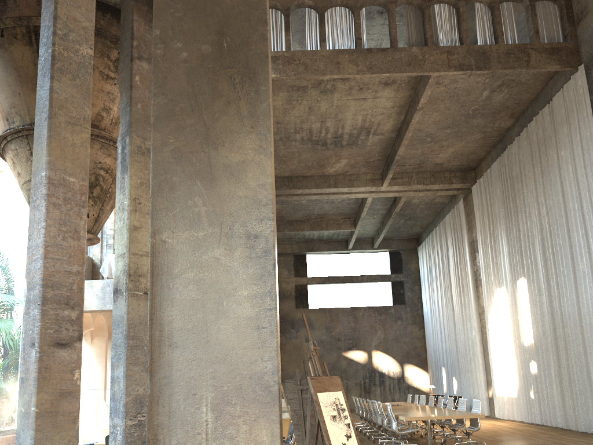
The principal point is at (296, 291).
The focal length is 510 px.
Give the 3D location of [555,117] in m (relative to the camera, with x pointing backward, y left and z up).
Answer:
(-13.35, -6.80, 4.56)

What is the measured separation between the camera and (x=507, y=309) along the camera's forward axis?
661 inches

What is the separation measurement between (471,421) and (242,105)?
29.1 ft

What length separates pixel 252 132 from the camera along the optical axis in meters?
4.63

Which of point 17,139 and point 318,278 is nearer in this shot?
point 17,139

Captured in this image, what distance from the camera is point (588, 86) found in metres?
12.1

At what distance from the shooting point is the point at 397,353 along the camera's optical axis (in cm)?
2779

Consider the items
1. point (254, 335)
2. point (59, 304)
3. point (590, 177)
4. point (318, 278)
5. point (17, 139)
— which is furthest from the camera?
point (318, 278)

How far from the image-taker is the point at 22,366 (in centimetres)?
365

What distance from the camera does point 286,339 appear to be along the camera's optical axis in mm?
27900

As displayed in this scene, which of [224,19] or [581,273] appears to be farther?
[581,273]

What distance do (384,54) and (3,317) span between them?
147ft

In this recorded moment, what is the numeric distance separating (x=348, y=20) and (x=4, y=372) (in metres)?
43.8

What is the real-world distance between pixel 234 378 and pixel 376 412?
8759 mm

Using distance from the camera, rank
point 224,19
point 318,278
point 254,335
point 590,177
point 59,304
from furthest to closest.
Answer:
1. point 318,278
2. point 590,177
3. point 224,19
4. point 254,335
5. point 59,304

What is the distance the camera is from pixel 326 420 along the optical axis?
4.18m

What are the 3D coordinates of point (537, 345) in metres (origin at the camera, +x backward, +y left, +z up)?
(-14.76, -6.99, -1.56)

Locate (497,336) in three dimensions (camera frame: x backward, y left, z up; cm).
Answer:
(-1766, -696, -158)

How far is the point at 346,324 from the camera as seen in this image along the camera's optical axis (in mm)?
28070

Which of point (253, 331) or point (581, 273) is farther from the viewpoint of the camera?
point (581, 273)

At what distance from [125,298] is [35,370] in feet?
6.64

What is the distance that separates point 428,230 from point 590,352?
15.1 m

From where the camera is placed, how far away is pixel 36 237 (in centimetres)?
373
